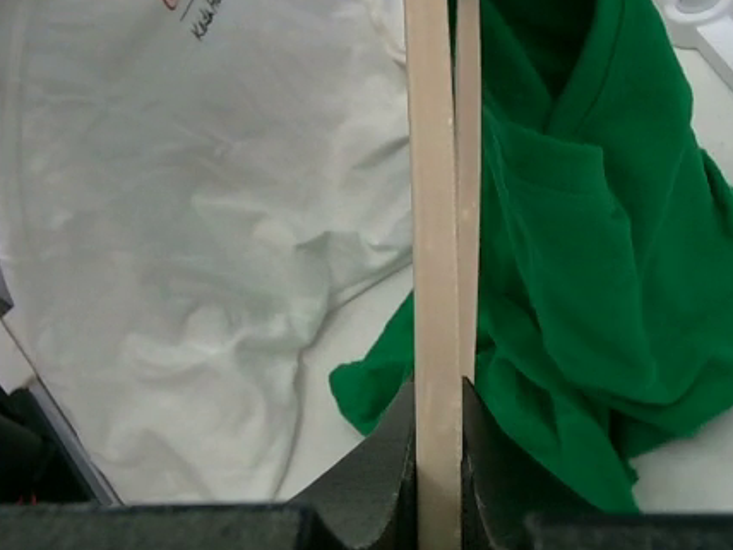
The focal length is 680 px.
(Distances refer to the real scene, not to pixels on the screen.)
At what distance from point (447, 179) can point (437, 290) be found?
0.053 ft

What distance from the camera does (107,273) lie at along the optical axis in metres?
0.461

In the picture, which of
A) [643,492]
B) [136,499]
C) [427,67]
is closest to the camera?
[427,67]

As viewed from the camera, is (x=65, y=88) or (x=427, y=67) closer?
(x=427, y=67)

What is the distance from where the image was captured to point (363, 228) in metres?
0.546

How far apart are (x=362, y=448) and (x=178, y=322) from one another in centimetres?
40.4

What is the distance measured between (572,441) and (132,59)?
0.374 metres

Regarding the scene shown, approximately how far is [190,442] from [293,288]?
0.433 feet

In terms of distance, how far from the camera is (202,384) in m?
0.482

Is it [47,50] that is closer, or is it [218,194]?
[47,50]

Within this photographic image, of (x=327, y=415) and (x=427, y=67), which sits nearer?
(x=427, y=67)

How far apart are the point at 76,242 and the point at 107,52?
4.91 inches

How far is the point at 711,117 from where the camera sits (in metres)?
0.497

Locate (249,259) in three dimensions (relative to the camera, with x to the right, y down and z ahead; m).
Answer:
(-0.086, -0.011, 0.515)

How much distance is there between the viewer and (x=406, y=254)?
1.750 feet

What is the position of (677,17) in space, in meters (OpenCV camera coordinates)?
(0.262, -0.218, 0.547)

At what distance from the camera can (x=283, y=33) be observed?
581mm

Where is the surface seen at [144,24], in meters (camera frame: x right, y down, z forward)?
(-0.150, -0.170, 0.482)

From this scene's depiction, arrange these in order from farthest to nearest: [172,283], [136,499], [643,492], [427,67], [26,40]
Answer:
1. [136,499]
2. [172,283]
3. [26,40]
4. [643,492]
5. [427,67]

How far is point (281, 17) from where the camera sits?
580mm

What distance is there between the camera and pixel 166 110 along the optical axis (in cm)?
49.5

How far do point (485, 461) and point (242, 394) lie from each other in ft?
1.314

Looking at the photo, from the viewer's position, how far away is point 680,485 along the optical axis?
1.141 feet
